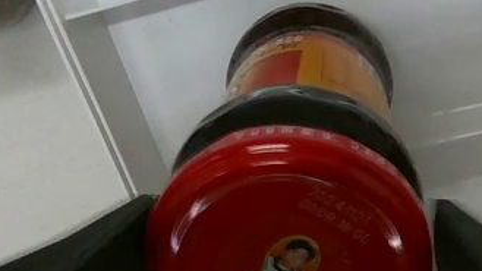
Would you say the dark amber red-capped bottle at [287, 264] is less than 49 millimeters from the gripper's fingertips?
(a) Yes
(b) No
a
